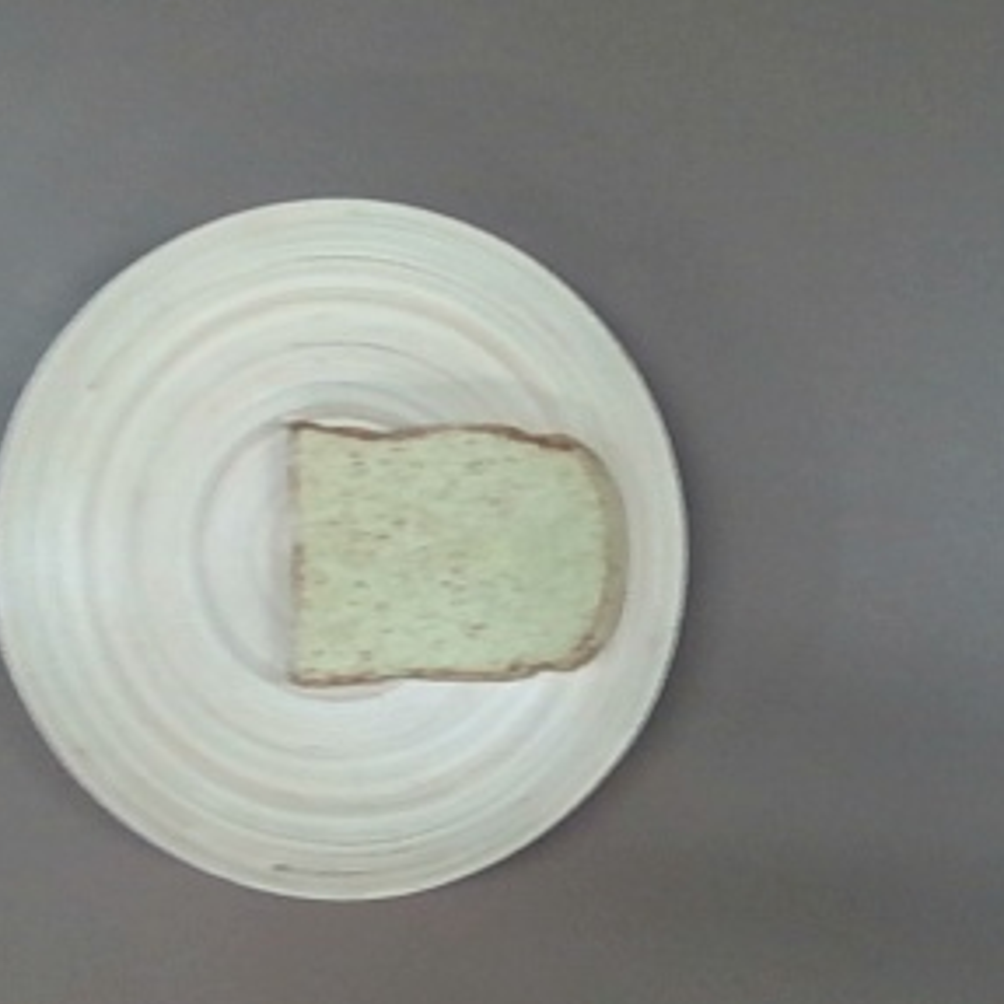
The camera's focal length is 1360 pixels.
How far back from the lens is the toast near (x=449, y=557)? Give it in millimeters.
582 millimeters

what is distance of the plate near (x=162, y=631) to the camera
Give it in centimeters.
60.6 centimeters

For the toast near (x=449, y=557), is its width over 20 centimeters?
nope

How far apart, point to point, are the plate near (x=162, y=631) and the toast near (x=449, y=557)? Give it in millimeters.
132 millimeters

